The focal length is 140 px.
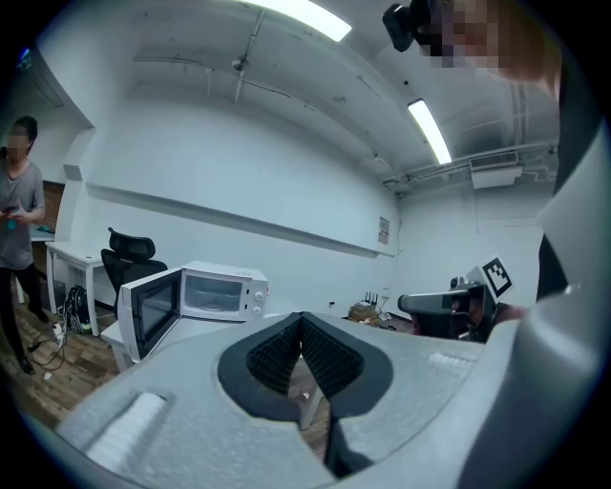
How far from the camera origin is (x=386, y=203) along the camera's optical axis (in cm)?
298.1

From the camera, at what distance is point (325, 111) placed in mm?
1646

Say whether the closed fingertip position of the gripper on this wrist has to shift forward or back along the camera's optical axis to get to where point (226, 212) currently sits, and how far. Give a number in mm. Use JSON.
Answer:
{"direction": "forward", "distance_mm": 1403}

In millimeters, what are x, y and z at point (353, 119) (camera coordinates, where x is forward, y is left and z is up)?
(1811, -809, 1940)

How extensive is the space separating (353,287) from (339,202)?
157.8 cm

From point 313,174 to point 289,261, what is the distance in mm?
1334

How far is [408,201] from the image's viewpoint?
10.309 ft

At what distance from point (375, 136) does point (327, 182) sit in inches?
49.37

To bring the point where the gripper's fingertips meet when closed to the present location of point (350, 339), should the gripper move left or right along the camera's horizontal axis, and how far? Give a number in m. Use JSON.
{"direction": "right", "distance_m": 0.017}

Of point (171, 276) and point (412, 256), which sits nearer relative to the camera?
point (171, 276)

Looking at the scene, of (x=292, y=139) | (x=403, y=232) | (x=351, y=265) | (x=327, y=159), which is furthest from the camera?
(x=403, y=232)

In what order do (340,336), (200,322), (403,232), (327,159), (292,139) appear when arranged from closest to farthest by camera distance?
(340,336) < (200,322) < (292,139) < (327,159) < (403,232)

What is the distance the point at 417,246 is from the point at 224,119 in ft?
13.894

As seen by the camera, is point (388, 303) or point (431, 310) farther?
point (388, 303)

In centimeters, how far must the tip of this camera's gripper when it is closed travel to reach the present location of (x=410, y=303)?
16.6

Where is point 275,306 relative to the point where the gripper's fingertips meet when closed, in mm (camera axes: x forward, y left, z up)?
(1797, 387, -840)

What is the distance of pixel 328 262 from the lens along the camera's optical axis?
2.317 meters

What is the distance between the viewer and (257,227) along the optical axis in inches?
70.64

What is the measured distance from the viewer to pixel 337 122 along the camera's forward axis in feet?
5.733

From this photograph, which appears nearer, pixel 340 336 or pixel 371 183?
pixel 340 336

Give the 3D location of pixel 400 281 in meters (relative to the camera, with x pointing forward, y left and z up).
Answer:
(2.980, -2.316, -0.923)

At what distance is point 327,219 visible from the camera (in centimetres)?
215.9

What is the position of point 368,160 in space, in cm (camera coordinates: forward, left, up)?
(248.7, -129.0, 160.7)

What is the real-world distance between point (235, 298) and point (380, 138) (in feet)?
10.100

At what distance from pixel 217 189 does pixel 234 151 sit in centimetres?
54.2

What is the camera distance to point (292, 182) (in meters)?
1.886

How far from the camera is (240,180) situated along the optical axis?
156.5 cm
